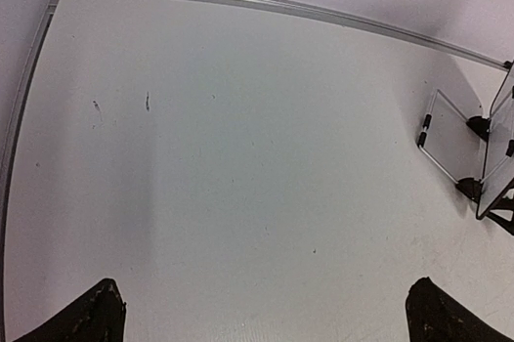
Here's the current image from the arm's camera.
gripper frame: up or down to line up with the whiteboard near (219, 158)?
Down.

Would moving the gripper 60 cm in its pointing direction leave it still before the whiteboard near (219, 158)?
No.

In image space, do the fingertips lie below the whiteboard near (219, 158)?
Yes.

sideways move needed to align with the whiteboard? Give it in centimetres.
Left 5.8 cm.

